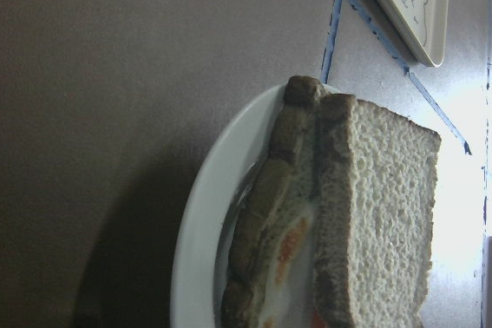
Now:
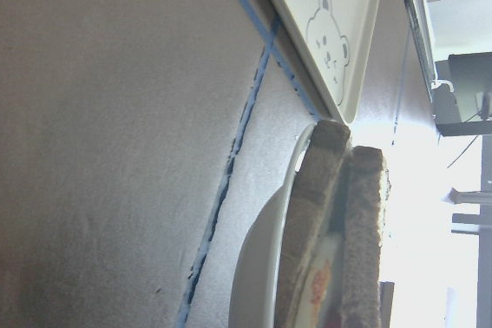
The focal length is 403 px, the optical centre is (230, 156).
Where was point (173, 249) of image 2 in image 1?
hidden
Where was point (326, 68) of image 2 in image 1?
[404, 8]
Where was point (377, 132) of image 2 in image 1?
[469, 74]
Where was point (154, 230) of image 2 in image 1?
hidden
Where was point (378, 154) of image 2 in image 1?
moved
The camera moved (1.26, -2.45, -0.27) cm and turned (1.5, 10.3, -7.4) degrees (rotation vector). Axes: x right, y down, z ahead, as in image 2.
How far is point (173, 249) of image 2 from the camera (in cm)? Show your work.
In image 1: hidden, so can't triangulate
Depth by eye: about 24.9 cm
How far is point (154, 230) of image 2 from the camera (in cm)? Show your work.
In image 1: hidden, so can't triangulate
Depth by eye: about 23.5 cm
